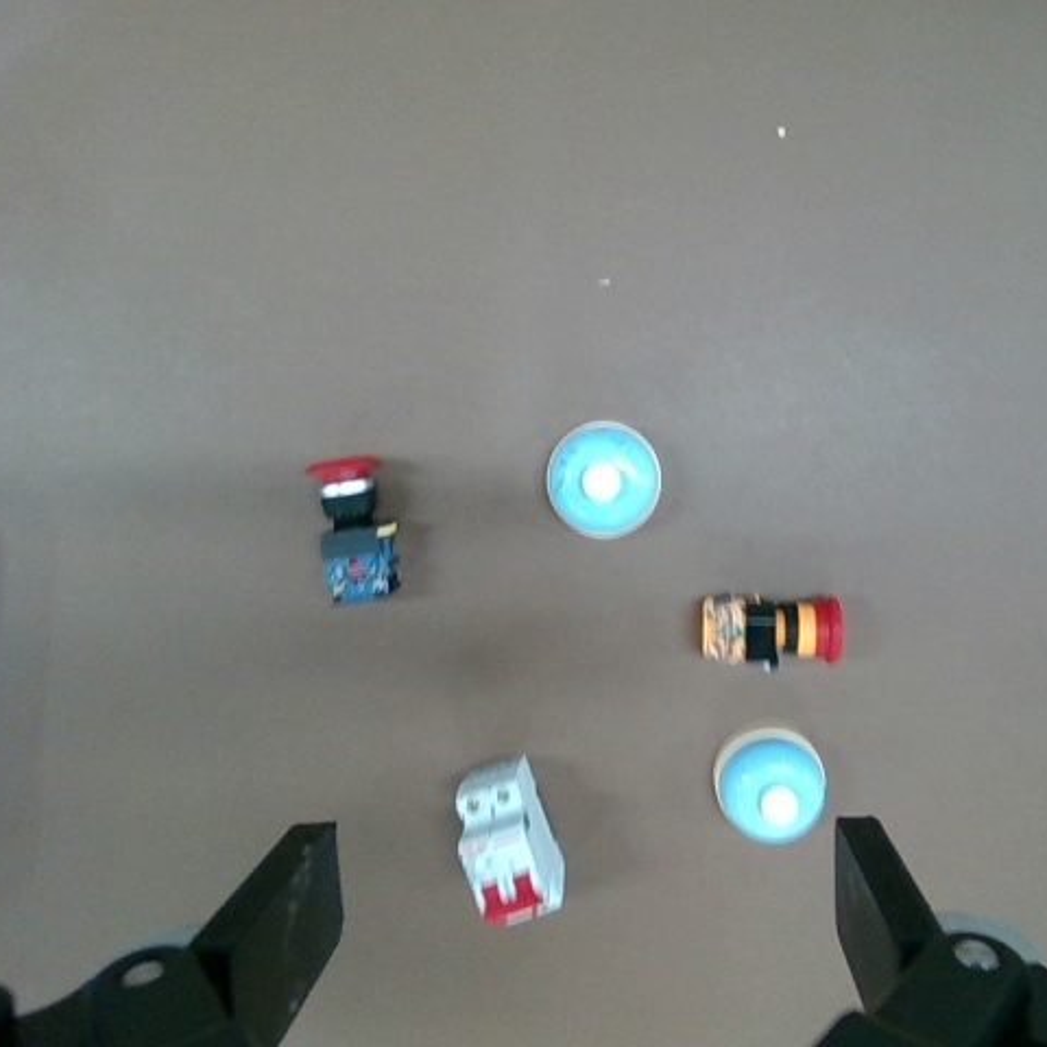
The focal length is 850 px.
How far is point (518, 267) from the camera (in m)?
0.473
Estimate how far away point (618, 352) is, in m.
0.478
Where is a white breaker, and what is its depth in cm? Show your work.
Location: (509, 849)
Edge pixels: (479, 768), (531, 916)
Size in pixels = sqrt((531 - 479)**2 + (916 - 768)**2) = 157 px
Actual size ~ 8.6 cm
Depth = focal length * actual size / size in pixels = 850 * 8.6 / 157 = 46.6 cm
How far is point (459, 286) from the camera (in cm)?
47.4
